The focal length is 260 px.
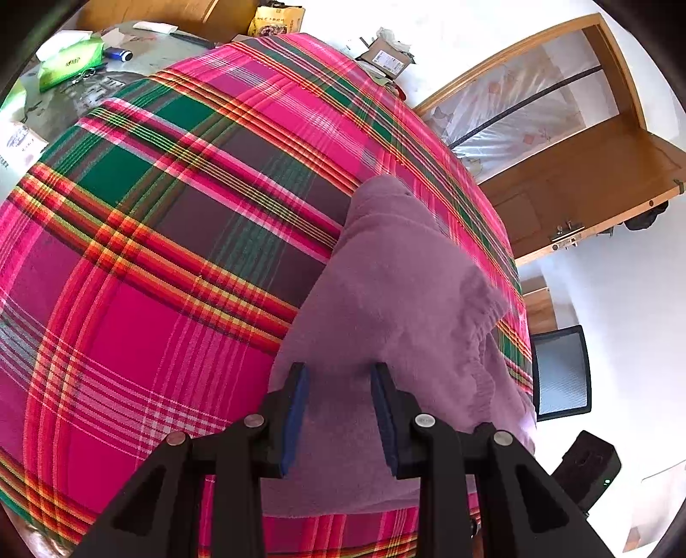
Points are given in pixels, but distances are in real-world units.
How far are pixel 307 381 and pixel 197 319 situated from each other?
0.060m

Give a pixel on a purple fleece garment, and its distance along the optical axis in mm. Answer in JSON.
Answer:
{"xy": [386, 309], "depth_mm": 138}

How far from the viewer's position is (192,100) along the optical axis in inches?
5.36

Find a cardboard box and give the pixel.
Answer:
[386, 60]

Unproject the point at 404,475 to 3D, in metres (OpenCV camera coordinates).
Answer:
(0.019, 0.052, 0.065)

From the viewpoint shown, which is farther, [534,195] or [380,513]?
[534,195]

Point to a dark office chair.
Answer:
(562, 374)

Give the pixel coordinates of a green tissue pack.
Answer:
(69, 65)

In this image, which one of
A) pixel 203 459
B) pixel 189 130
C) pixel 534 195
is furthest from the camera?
pixel 534 195

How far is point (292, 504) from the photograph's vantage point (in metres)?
0.099

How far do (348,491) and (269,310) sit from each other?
106mm

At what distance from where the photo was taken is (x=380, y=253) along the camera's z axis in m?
0.152

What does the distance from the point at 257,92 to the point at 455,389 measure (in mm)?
305

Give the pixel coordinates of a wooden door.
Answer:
[600,180]

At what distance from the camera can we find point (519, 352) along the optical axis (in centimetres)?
41.5

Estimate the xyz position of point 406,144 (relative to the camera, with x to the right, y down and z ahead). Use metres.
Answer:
(0.102, -0.245, 0.348)

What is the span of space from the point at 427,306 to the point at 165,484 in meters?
0.154

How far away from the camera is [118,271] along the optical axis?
91 millimetres

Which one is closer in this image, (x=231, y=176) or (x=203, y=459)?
(x=203, y=459)

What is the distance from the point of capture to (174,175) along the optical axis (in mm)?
119

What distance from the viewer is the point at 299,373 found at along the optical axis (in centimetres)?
10.9

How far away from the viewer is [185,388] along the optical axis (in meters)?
0.099
